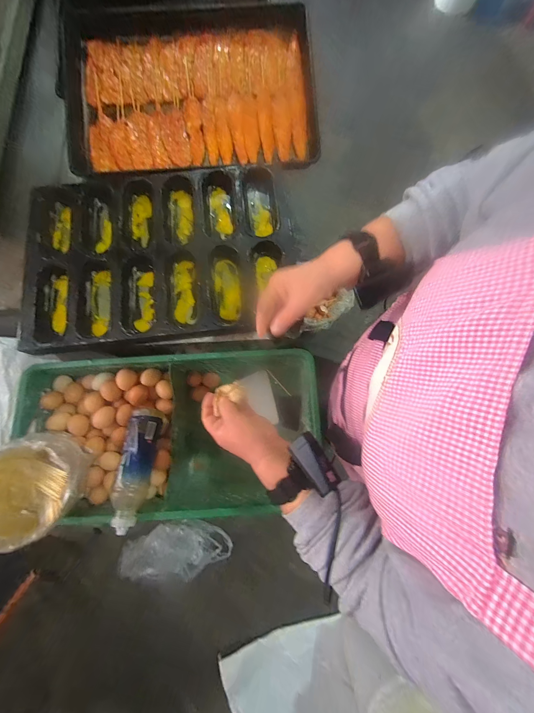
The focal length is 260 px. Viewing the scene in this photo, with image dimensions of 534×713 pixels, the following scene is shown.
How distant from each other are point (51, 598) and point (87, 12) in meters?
2.088

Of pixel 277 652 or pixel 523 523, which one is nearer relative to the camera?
pixel 523 523

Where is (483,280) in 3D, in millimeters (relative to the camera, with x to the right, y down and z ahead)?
(166, -58, 198)

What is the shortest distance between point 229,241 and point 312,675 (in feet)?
5.160

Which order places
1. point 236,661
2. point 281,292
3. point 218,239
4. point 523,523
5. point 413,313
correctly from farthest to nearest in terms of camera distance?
point 236,661, point 218,239, point 281,292, point 413,313, point 523,523

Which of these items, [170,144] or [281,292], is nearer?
[281,292]

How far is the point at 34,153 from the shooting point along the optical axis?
0.915m

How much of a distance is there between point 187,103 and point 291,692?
6.603 ft

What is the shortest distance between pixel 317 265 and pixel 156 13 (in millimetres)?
936

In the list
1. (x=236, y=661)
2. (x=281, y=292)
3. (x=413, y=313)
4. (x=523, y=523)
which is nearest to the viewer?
(x=523, y=523)

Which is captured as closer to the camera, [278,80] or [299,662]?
[278,80]

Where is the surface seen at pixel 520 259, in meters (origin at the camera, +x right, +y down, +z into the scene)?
(0.176, -0.068, 0.180)

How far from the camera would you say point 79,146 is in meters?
0.646

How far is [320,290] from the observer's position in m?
0.333

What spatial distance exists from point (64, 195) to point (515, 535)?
3.035ft

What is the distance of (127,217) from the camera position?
630mm

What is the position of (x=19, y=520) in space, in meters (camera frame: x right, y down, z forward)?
(-0.468, 0.311, 0.489)

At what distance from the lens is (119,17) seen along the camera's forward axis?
2.290 feet

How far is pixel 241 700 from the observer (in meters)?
0.974

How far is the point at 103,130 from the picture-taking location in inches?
25.68

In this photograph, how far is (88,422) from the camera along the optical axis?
615mm

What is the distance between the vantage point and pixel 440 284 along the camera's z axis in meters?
0.239

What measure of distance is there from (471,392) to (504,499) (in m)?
0.066
